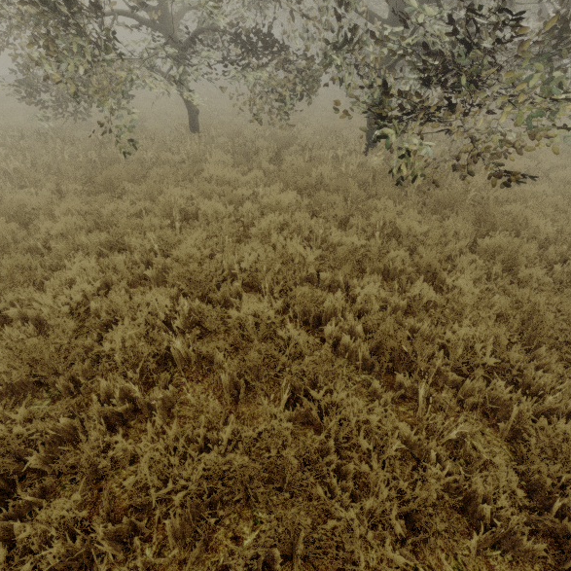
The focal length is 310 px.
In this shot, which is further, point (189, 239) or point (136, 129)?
point (136, 129)

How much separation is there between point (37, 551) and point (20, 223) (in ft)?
20.9

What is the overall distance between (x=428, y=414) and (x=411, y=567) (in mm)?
1268

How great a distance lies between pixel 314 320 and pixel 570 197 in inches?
303

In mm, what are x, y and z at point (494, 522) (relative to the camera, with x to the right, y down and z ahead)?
(1550, 1760, 2325)

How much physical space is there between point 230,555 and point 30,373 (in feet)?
8.84

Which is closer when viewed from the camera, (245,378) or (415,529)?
(415,529)

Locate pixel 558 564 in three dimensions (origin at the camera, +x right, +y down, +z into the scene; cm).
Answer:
(199, 203, 229)

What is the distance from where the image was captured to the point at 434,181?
5.74 m

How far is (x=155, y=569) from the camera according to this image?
2221 mm

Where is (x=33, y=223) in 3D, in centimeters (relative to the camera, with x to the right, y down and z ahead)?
(-494, -122, 605)

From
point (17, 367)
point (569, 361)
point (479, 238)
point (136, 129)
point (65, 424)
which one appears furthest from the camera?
point (136, 129)

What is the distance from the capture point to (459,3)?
539 cm

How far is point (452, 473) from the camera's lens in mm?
2591

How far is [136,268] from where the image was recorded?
4.94 meters

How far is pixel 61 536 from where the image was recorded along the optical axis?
2.18 m

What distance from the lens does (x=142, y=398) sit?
299cm

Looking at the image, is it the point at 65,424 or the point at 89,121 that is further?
the point at 89,121

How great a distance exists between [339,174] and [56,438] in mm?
7280

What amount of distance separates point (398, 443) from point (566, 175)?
9.35 meters

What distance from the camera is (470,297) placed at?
3690 millimetres

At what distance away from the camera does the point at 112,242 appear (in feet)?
17.8

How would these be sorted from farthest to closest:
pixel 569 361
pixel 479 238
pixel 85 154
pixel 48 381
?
pixel 85 154 > pixel 479 238 > pixel 569 361 > pixel 48 381
